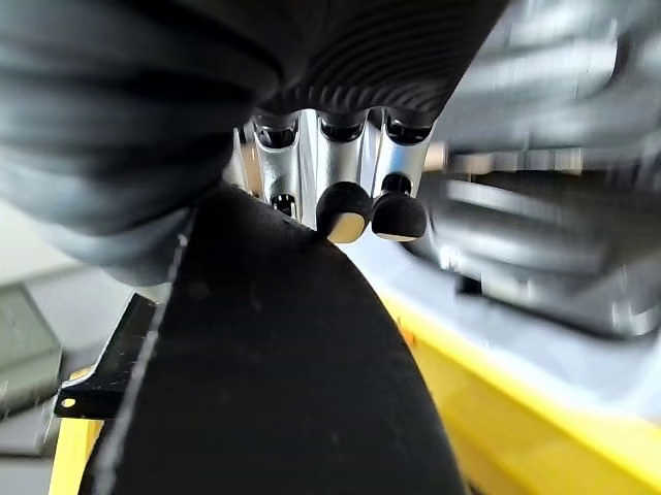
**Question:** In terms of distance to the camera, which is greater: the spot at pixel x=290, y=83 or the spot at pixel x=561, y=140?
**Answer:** spot at pixel x=561, y=140

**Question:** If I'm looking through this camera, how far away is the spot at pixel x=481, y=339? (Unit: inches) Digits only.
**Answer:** 11.9

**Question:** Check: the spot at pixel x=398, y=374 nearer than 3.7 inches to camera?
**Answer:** Yep.

